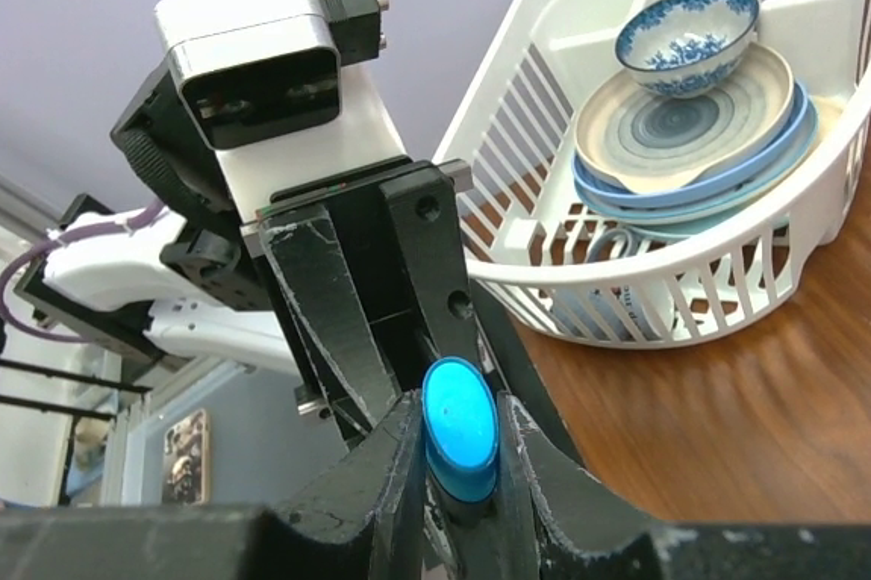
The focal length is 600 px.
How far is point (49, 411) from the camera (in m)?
2.158
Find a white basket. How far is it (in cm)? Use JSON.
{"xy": [835, 18], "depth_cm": 47.2}
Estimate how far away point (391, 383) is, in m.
0.187
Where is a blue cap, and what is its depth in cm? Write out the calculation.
Position in the image: (458, 400)
Opposite edges: (460, 359), (460, 500)
Apparent span = 500 - 359 = 141 px
Actual span ≈ 3.0 cm
Distance = focal length * actual span / apparent span = 600 * 3.0 / 141 = 12.8 cm
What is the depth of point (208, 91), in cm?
15.1
